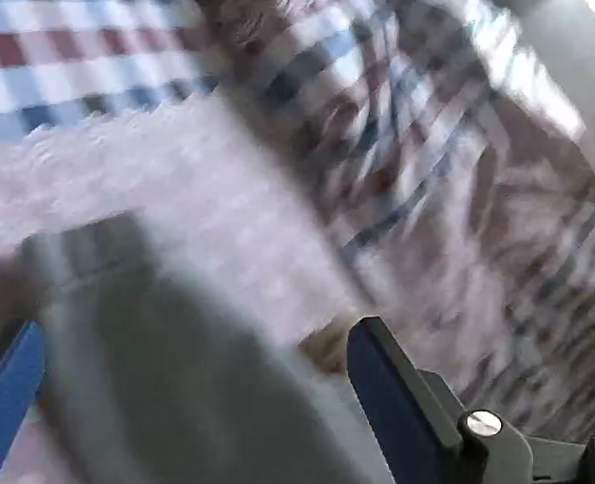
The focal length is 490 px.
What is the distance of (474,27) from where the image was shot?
0.647 m

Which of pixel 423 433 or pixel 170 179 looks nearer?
pixel 423 433

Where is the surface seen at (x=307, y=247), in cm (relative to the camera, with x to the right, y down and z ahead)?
(0.8, 0.4, 40.3)

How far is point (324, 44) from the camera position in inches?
16.90

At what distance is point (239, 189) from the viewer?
1.172ft

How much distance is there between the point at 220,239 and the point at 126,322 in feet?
0.419

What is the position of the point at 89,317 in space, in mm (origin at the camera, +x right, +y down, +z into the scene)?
(-84, 32, 186)

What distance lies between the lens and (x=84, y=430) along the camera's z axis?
0.169 meters

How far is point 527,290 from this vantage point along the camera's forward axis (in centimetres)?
64.3

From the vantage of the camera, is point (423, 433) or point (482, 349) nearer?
point (423, 433)

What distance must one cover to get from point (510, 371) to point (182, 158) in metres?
0.507

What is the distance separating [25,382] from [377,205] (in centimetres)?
40.7

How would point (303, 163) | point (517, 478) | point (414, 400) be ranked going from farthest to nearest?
point (303, 163)
point (414, 400)
point (517, 478)

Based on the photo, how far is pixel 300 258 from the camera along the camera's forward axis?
1.267 feet

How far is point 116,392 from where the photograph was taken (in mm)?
181

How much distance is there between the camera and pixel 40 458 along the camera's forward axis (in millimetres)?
152

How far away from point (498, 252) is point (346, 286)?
1.002 feet

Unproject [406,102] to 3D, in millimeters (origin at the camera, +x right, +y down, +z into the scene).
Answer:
(123, -148, 513)

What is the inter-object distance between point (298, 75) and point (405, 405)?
372 millimetres

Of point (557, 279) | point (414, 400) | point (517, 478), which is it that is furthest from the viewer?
point (557, 279)

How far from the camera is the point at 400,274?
47.6 cm

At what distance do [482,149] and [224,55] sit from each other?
0.373m

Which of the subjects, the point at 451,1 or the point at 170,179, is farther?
the point at 451,1
